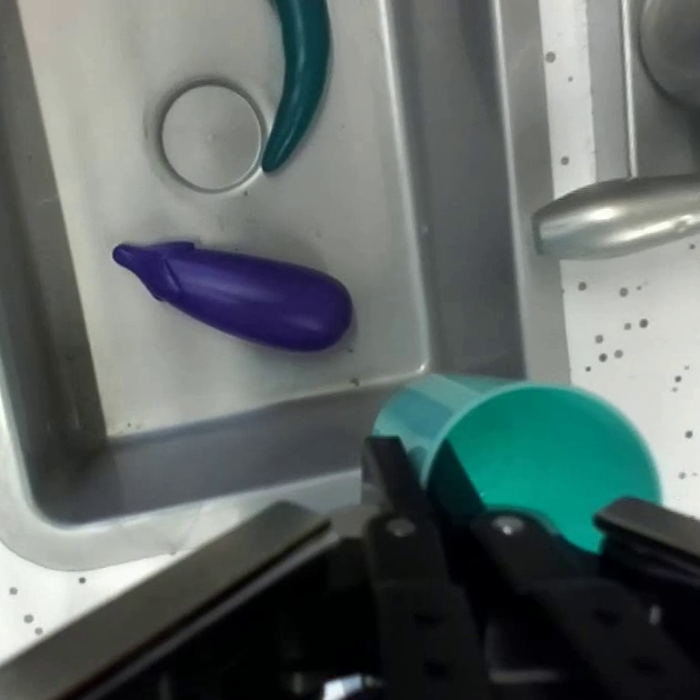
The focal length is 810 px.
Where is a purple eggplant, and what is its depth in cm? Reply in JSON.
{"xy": [270, 301], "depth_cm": 27.6}
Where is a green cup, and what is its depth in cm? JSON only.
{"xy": [518, 446], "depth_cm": 18.9}
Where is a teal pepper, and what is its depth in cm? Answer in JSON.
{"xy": [286, 135], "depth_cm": 27.4}
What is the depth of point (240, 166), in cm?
28.5
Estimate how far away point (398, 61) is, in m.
0.283
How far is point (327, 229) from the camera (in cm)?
29.6
